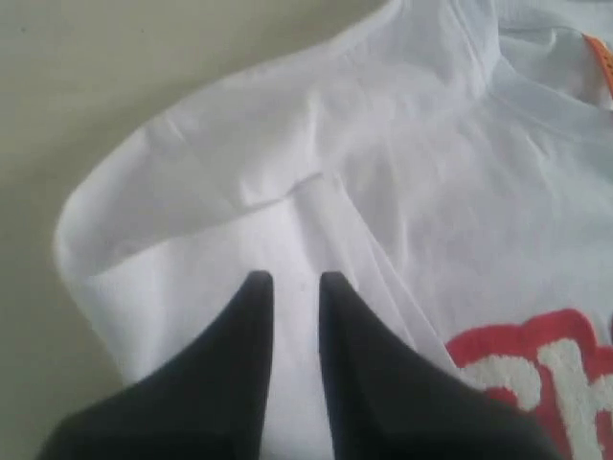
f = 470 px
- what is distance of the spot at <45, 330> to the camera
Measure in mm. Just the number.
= 165
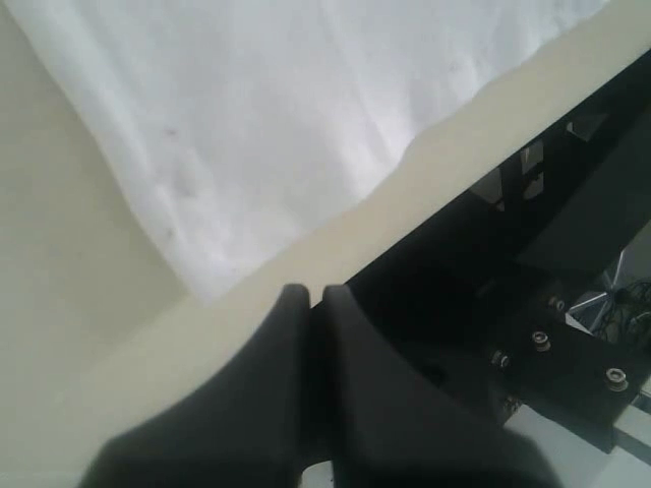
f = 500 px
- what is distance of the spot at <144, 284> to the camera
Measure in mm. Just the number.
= 185
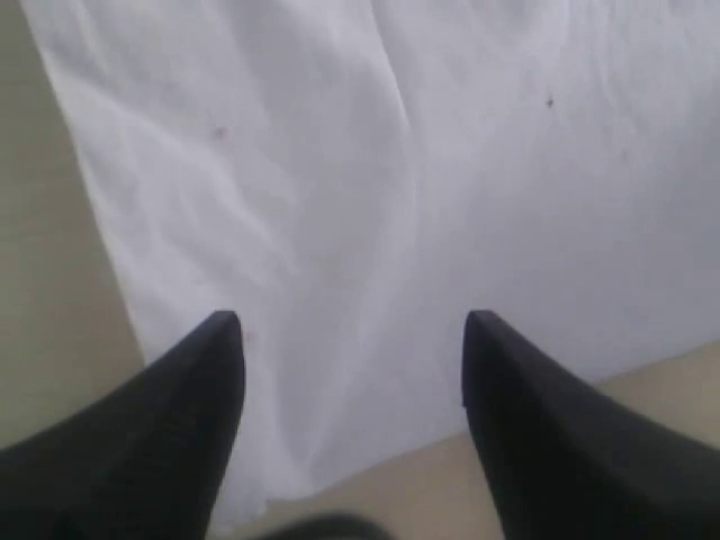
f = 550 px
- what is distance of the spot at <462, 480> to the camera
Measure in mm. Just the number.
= 206
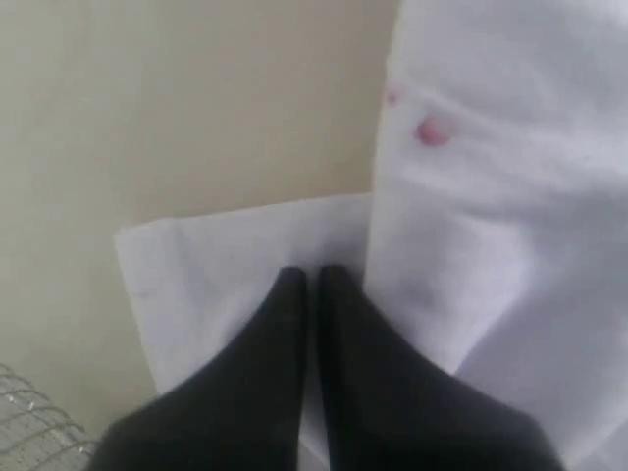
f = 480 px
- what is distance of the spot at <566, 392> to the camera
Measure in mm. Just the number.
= 116
